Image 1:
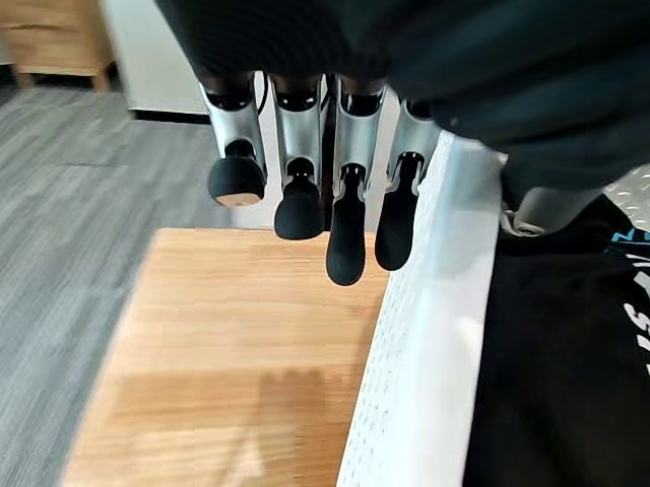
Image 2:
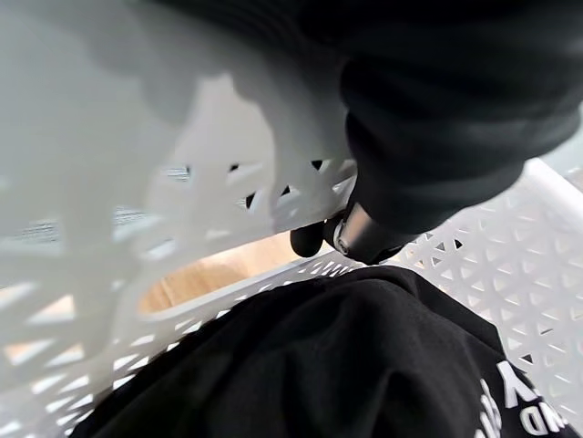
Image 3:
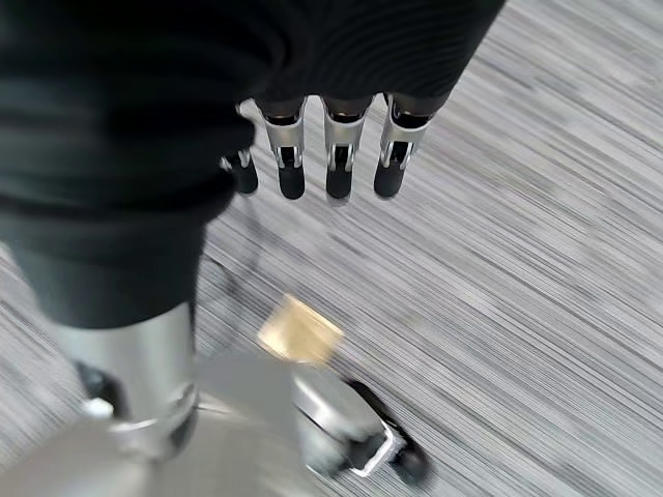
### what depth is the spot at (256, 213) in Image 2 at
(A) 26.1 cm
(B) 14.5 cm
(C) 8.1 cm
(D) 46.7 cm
(C) 8.1 cm

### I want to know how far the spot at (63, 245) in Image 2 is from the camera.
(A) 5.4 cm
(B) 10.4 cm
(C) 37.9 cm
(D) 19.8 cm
(A) 5.4 cm

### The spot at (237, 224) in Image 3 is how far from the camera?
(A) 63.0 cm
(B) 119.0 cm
(A) 63.0 cm

